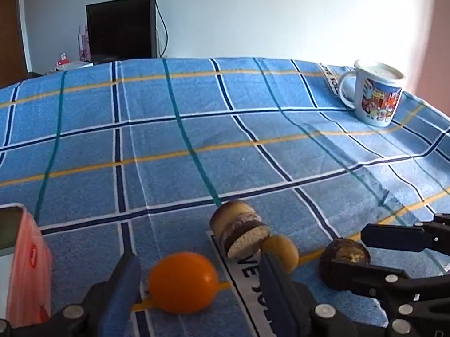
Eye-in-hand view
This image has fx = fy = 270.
The z-distance from the camera to the white mug is 33 centimeters.
The range from the camera to the orange at (183,284) is 14 centimeters.
The width across the orange at (183,284) works out to 4 centimeters.
The 3D distance between the white mug at (380,84) and the orange at (183,284) comes to 41 centimeters.
